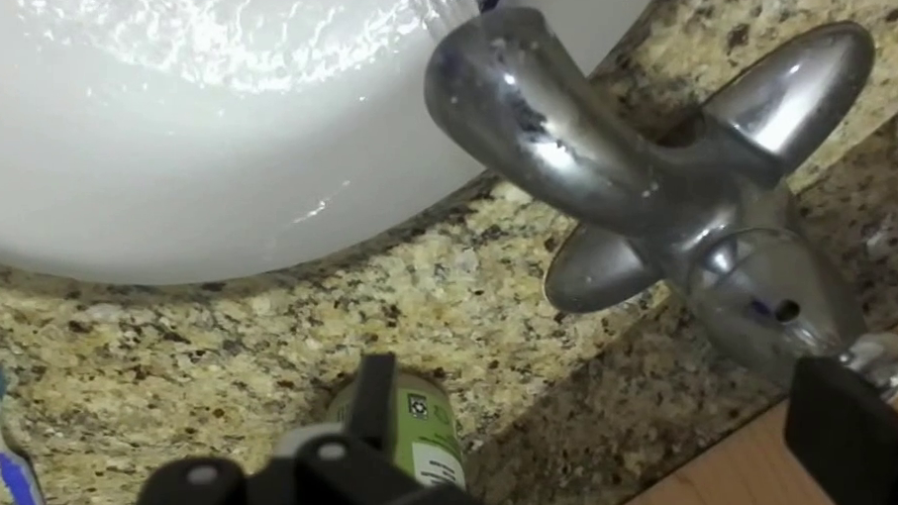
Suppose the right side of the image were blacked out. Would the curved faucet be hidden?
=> Yes
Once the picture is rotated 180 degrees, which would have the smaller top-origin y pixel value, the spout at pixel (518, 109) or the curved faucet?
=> The curved faucet
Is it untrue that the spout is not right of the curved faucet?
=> No
